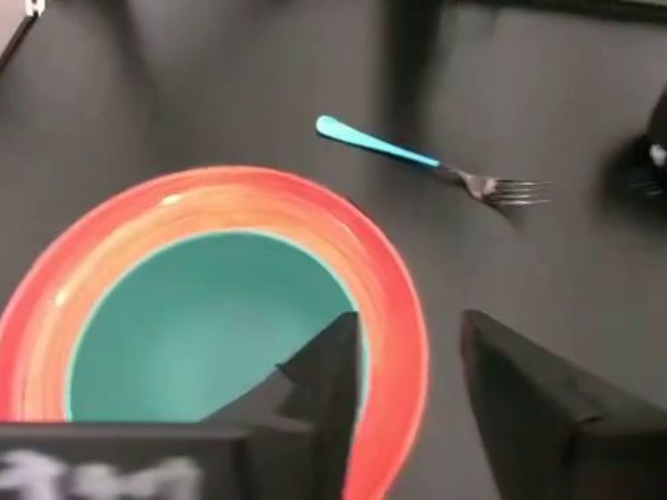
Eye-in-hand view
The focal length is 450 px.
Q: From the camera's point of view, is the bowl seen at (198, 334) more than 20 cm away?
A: Yep.
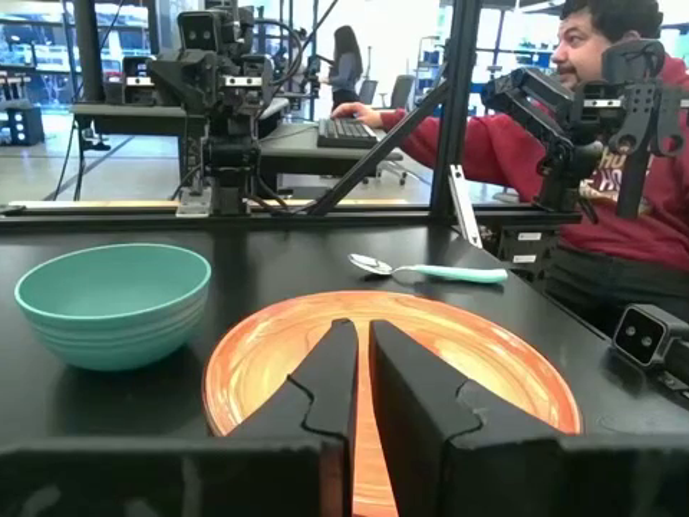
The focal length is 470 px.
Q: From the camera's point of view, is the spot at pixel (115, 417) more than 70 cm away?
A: Nope.
